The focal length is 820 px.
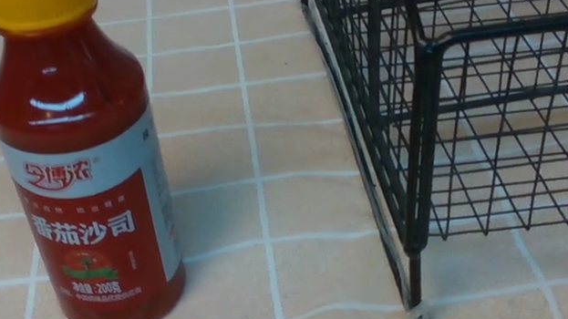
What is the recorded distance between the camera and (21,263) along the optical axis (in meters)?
0.332

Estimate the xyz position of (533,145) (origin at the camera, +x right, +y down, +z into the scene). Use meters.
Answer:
(0.108, -0.006, 0.370)

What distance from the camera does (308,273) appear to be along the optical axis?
1.044 ft

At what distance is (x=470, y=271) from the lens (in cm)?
31.6

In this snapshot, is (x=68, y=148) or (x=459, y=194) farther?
(x=459, y=194)

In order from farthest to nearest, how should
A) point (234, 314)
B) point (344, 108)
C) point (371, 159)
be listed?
point (344, 108) > point (371, 159) > point (234, 314)

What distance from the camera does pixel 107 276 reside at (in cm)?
28.0

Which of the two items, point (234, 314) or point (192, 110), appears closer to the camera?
point (234, 314)

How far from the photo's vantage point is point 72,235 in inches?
10.51

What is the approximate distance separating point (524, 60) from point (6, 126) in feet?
0.881

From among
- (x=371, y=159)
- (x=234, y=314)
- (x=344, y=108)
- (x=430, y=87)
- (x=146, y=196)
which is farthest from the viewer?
(x=344, y=108)

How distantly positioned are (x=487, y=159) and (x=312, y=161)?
75 mm

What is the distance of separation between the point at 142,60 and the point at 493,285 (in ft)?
0.751

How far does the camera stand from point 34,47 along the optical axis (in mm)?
238

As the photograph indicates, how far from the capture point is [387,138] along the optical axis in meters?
0.315

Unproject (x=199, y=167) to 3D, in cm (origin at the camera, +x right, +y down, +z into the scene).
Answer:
(-3.8, 0.3, 37.2)

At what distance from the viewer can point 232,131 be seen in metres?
0.391

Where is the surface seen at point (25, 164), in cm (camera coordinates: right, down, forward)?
(-8.1, 0.1, 25.3)

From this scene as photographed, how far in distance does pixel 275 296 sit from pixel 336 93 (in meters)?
0.135

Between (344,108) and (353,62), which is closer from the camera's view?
(353,62)

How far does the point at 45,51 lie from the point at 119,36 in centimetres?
23.3

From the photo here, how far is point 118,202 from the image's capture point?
264 mm

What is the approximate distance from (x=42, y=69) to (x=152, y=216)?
0.066 meters
